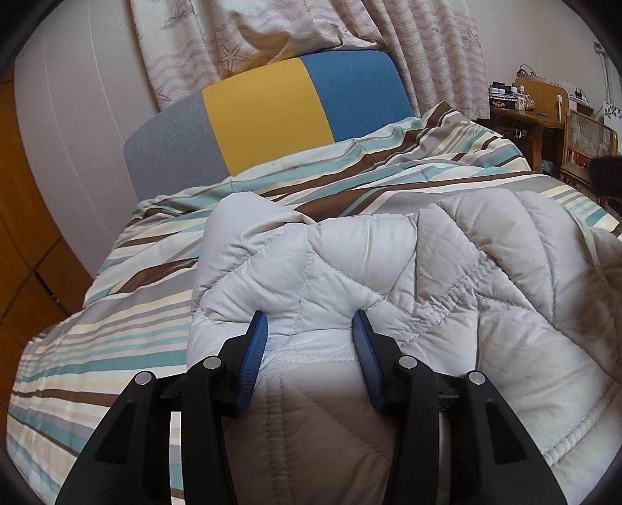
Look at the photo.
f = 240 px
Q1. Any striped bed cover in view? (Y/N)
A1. Y.

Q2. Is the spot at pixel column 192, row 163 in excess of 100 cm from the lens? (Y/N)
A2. N.

